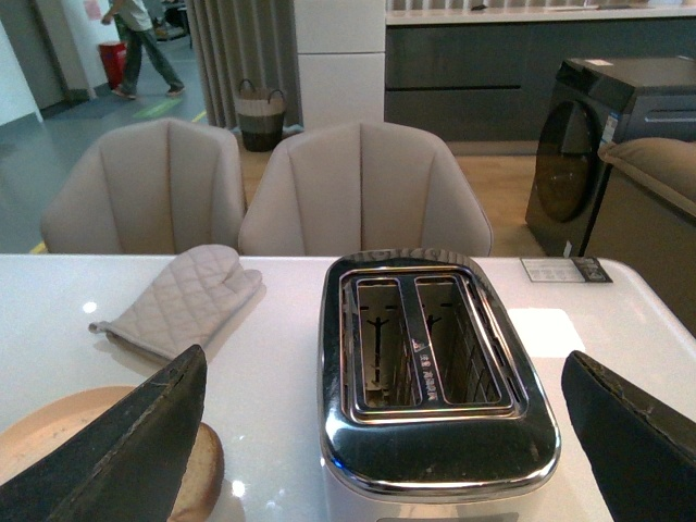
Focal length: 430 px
[INFO] approach-axis distance from the gripper tips to the toaster at 430,360: 6 inches
[INFO] fingertip-to-toaster at 430,360 lateral offset: Right 2 inches
